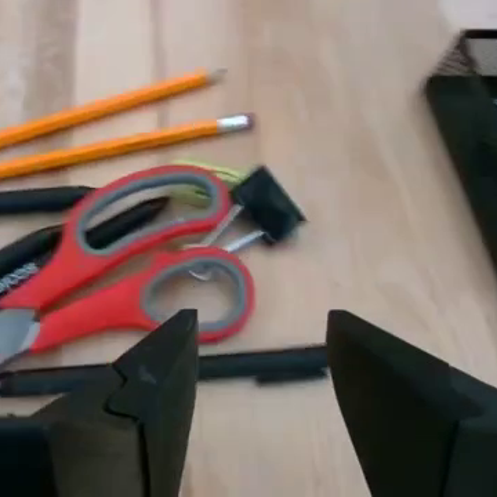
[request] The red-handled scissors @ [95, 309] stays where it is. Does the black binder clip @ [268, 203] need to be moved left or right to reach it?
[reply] Left
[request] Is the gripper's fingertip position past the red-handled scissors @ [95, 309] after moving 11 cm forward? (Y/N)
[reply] Y
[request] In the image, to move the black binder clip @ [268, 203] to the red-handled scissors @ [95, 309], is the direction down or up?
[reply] Down
